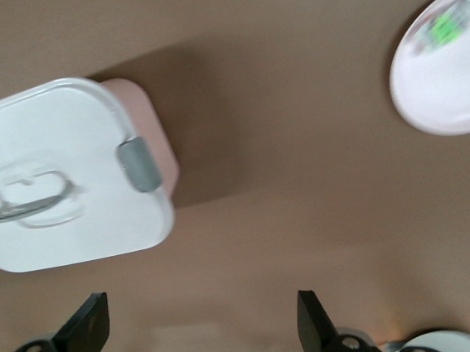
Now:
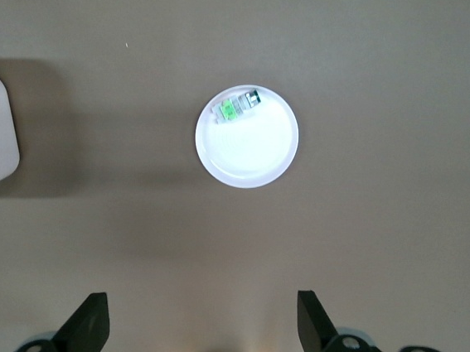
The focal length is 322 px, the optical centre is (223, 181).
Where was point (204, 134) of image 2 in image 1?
[400, 75]
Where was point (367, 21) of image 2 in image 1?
out of view
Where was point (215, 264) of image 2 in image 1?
[425, 231]
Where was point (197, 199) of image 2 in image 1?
[395, 160]
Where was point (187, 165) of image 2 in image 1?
[378, 122]
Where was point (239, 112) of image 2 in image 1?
[463, 26]
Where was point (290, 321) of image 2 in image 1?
out of view
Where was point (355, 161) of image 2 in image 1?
out of view
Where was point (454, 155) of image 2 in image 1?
out of view
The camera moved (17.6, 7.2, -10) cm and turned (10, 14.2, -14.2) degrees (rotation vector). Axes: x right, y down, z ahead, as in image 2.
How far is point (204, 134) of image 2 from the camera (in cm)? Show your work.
In image 1: (400, 75)
Lens distortion: small
Without the rotation = (400, 75) rotated by (-10, -14.2, 14.2) degrees = (315, 173)
Disparity in x = 315 − 204 = 111 px
Pixels from centre = 315 − 223 = 92 px
Depth = (focal length × move right − pixels from centre × move ahead) ÷ disparity = (322 × 17.6 − 92 × (-10)) ÷ 111 = (5667.2 − (-920)) ÷ 111 = 6587.2 ÷ 111 = 59.3 cm
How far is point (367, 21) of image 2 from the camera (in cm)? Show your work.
In image 1: out of view, so can't triangulate
Depth ≈ 53.1 cm
